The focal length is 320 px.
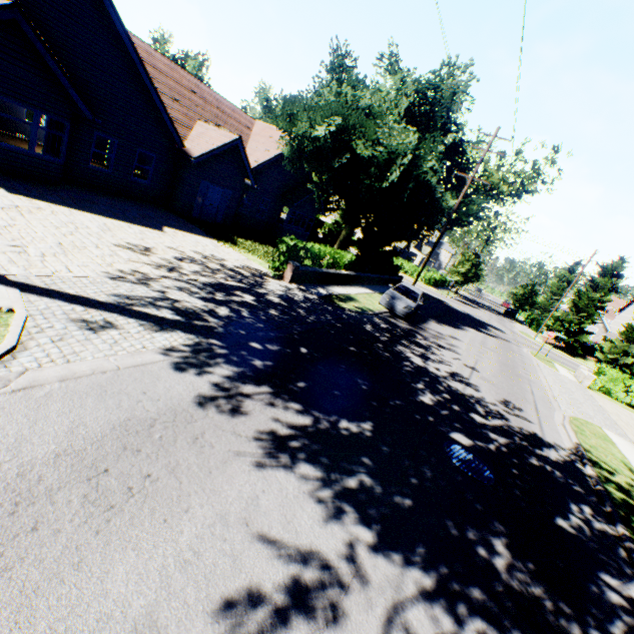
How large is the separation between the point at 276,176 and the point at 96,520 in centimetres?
2550

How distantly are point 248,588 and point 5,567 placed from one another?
2.06 meters

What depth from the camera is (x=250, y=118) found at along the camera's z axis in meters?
26.4

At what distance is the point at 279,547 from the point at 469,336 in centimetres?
2157

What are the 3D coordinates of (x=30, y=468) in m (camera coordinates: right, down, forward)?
(-3.00, 1.58, 3.35)

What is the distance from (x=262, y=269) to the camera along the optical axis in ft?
49.4

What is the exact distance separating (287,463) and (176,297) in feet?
18.0

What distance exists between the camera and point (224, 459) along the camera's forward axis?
446 cm

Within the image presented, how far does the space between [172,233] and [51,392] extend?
37.2 ft

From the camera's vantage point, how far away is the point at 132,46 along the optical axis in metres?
13.7

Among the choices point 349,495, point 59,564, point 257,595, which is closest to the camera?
point 59,564

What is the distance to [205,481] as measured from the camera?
4.04 metres

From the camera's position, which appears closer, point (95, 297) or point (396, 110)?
point (95, 297)

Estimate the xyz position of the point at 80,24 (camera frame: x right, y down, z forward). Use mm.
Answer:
(-9188, -11360, 12457)

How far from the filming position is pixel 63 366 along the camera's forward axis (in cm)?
477

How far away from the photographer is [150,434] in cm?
433

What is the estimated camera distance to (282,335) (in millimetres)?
9114

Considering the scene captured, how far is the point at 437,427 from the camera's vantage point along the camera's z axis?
800 cm

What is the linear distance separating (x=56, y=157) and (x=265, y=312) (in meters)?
11.7

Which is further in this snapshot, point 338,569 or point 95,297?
point 95,297

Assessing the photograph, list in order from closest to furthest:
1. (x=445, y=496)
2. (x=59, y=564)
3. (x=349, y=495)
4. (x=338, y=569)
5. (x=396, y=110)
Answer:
(x=59, y=564) → (x=338, y=569) → (x=349, y=495) → (x=445, y=496) → (x=396, y=110)

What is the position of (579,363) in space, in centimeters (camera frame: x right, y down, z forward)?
(2911, 512, 3561)

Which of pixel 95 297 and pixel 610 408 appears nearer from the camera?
pixel 95 297
